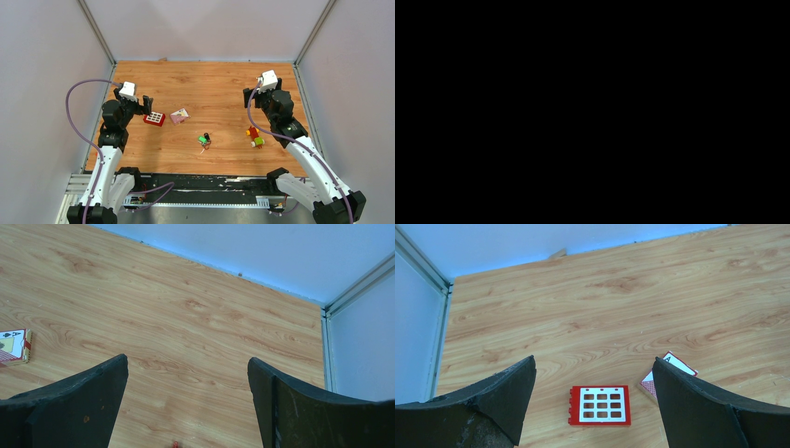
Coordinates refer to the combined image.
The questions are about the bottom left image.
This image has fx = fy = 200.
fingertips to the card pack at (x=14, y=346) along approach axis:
5.4 inches.
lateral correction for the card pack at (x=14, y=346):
Left.
